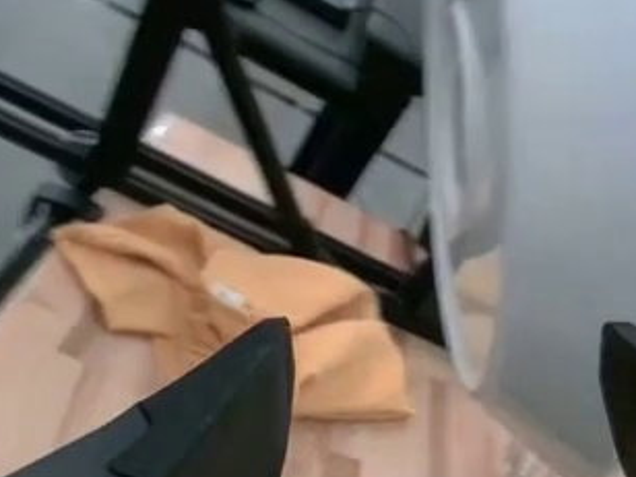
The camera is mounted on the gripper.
What distance separates the yellow cloth at (238,310) from the white dish at (568,133)?
A) 0.473 m B) 1.479 m C) 0.268 m D) 0.837 m
A
which is deeper the yellow cloth at (238,310) or the white dish at (568,133)
A) the white dish B) the yellow cloth
B
Quick one: depth of the surface at (360,399)?
A) 0.196 m B) 0.349 m C) 1.105 m D) 0.621 m
D
